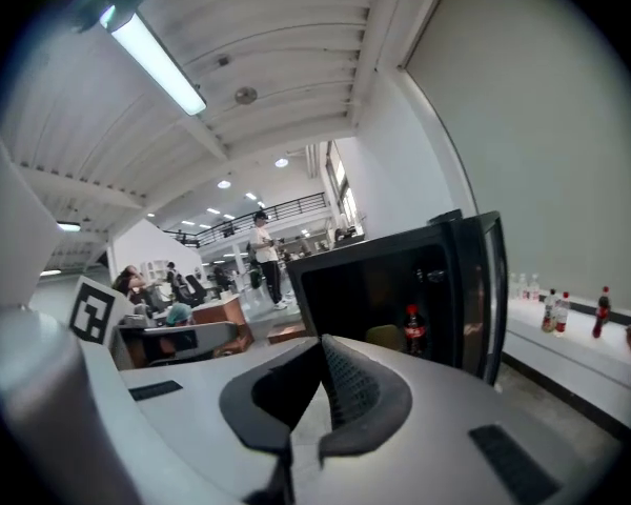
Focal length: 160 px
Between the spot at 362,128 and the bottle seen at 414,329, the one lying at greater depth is the spot at 362,128.
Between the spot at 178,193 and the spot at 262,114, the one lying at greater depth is the spot at 178,193.
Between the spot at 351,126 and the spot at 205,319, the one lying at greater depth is the spot at 351,126.
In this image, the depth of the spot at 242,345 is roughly 2.09m.
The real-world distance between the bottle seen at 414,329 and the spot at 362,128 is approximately 2.99m.
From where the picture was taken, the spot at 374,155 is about 2.20m away.
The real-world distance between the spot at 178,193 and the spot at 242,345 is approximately 3.00m.
